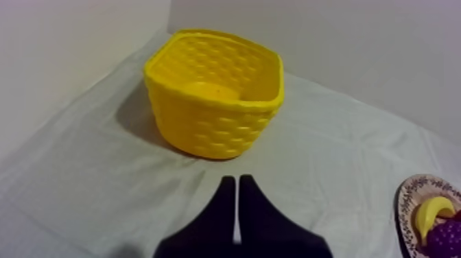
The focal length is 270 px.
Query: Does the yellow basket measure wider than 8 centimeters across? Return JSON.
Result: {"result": true}
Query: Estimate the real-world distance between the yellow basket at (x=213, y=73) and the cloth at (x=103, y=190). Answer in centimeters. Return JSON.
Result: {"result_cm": 31.7}
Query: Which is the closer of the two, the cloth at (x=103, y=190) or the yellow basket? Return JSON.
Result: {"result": "cloth"}
